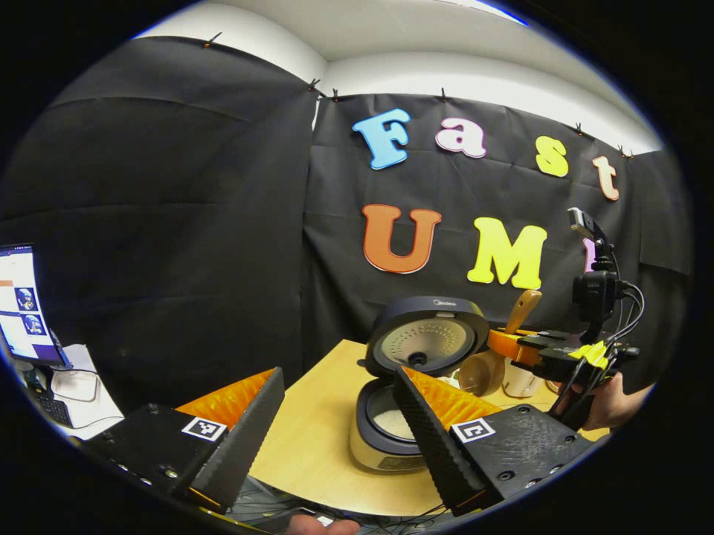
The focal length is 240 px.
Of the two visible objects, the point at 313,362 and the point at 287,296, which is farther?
the point at 313,362

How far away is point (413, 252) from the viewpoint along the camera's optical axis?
0.92m

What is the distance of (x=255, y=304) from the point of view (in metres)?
0.85

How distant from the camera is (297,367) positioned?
1.09m

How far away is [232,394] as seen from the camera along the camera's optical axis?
0.309ft

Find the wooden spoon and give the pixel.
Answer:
(480, 371)

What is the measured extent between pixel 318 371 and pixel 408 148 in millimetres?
1021

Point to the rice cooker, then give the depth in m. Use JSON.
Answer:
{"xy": [387, 438], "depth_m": 0.282}

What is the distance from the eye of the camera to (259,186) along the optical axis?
0.76m

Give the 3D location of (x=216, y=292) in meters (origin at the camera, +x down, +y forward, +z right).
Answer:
(0.095, 0.700, -0.473)

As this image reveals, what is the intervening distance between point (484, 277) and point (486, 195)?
0.37 metres

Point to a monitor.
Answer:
[15, 305]

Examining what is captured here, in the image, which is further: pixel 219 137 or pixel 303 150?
pixel 303 150

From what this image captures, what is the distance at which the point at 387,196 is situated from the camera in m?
0.93

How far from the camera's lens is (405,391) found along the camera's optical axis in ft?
0.39

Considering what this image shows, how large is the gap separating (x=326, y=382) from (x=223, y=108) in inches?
41.82

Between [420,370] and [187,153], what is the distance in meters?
0.90

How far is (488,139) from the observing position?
756mm

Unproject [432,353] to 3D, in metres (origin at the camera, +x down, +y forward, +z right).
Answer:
(0.193, 0.428, 0.152)

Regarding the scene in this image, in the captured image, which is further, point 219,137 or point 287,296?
point 287,296
